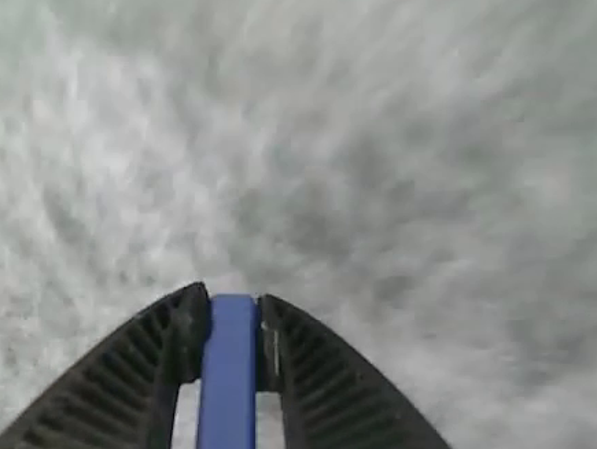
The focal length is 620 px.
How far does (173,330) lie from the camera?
11.1 centimetres

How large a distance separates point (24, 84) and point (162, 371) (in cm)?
5.9

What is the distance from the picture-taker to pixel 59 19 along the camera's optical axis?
105 millimetres

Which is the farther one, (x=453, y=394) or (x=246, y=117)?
(x=453, y=394)

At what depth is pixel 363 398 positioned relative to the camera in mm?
98

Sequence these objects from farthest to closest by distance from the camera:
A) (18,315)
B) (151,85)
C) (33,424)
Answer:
(18,315) → (151,85) → (33,424)

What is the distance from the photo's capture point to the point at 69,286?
0.137 metres

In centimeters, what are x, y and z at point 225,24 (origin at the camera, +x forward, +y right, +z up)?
(10.7, -1.3, 3.5)

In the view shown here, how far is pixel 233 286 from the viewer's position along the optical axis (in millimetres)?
138

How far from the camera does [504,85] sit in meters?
0.114

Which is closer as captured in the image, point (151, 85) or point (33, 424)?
point (33, 424)

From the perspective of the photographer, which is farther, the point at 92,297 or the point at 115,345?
the point at 92,297

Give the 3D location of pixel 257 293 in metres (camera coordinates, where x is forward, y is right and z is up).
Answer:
(0.139, -0.009, -0.015)

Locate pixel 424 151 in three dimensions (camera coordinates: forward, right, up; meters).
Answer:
(0.121, 0.024, 0.014)

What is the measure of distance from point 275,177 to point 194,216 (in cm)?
1.9

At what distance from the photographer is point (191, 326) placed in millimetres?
112

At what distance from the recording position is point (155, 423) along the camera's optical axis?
3.64 inches

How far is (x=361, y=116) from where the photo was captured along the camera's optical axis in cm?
11.7

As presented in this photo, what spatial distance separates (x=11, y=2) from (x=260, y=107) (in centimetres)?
4.7

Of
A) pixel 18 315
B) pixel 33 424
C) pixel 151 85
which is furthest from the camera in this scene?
pixel 18 315

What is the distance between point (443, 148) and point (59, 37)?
74 millimetres

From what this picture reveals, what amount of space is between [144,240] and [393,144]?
0.055 meters

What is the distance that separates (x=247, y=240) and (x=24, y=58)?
0.056 metres
